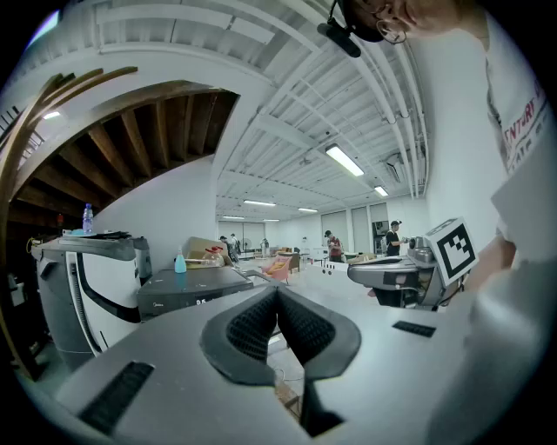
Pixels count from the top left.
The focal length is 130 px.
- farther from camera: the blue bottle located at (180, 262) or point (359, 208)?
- point (359, 208)
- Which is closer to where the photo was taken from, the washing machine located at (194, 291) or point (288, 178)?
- the washing machine located at (194, 291)
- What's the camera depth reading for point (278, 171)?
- ~2.96 m
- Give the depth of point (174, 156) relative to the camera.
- ~1.46 m
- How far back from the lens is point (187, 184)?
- ~1.74 m
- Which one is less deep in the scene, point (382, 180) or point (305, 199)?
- point (382, 180)
